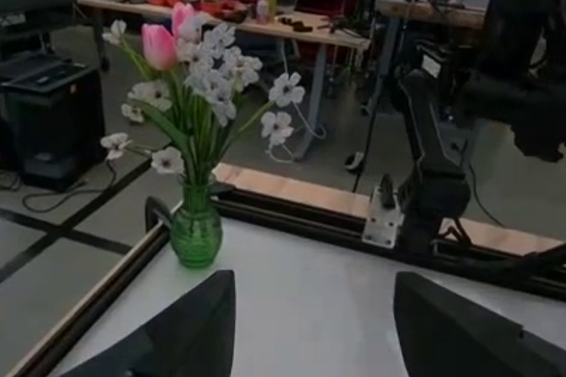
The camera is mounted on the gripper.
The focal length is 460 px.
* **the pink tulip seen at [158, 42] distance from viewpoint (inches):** 18
